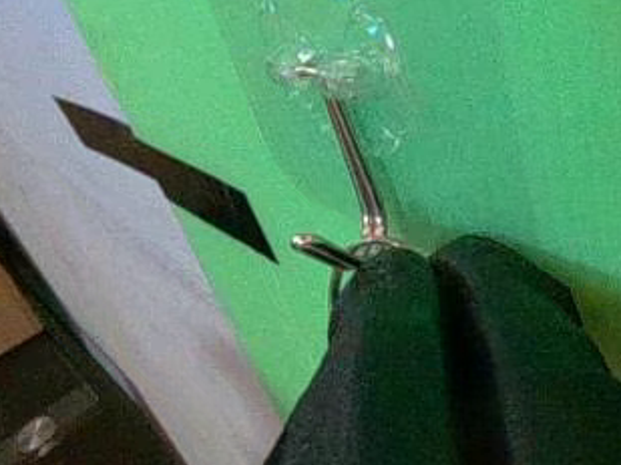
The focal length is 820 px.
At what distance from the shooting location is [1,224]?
2.042 ft

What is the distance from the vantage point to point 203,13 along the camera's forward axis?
0.124 meters

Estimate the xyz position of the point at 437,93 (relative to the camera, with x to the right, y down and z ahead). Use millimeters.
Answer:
(14, -15, 89)

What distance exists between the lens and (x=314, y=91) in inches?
4.33

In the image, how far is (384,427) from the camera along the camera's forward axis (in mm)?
66

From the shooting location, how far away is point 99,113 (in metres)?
0.217

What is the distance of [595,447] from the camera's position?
0.063m

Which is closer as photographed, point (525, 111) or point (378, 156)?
point (525, 111)

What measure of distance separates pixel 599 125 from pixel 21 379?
0.609 meters

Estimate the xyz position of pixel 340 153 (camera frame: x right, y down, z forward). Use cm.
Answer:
(0.4, -1.1, 11.5)

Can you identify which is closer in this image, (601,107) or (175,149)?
(601,107)

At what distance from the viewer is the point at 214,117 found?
14.7cm

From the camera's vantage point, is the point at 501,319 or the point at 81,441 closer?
the point at 501,319

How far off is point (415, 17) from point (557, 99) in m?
0.019

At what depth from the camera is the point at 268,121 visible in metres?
0.128

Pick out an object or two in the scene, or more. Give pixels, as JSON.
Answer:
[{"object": "clear adhesive hook", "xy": [346, 156]}]

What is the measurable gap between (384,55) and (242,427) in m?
0.264
